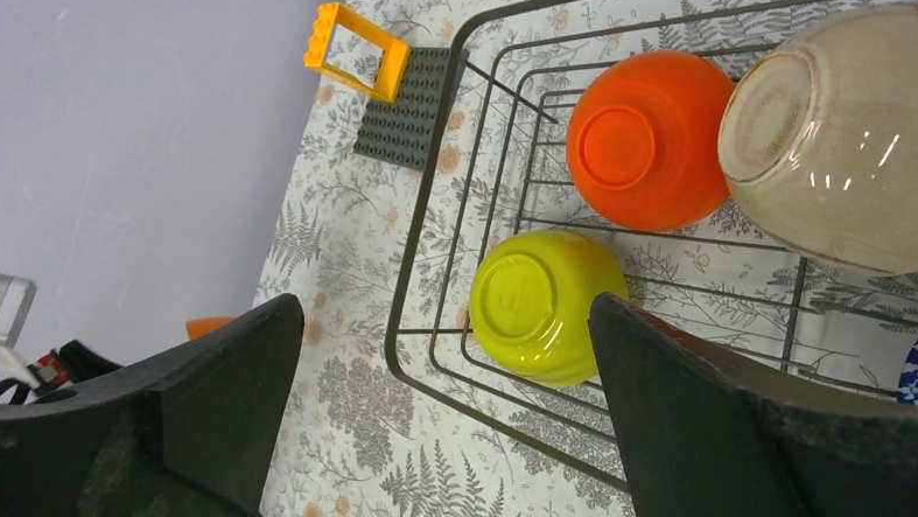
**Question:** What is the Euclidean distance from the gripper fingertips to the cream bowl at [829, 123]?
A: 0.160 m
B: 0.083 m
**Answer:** A

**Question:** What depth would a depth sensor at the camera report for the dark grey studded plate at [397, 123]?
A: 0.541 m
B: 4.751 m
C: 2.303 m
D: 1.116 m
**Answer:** A

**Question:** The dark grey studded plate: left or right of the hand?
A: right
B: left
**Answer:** B

